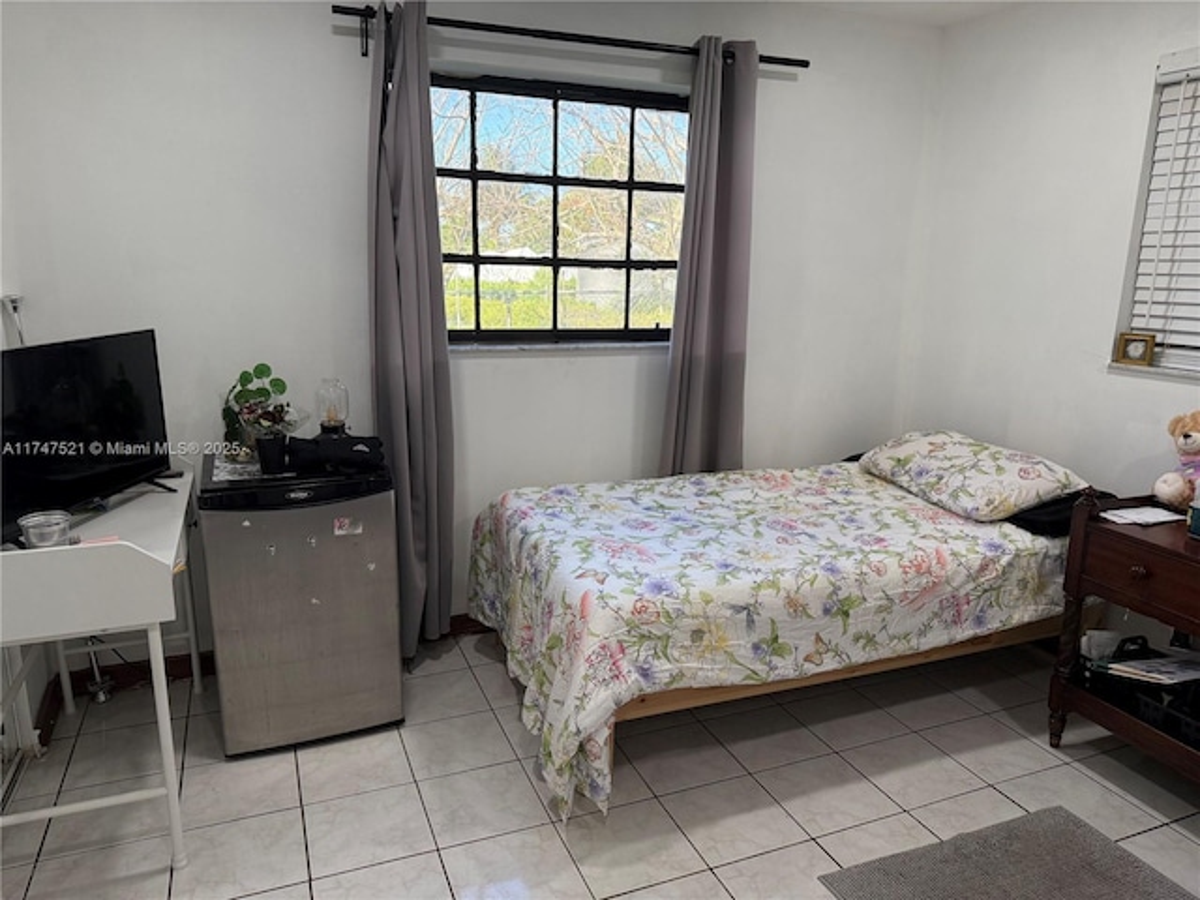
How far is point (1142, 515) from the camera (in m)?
2.37
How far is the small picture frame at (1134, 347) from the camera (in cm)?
277.9
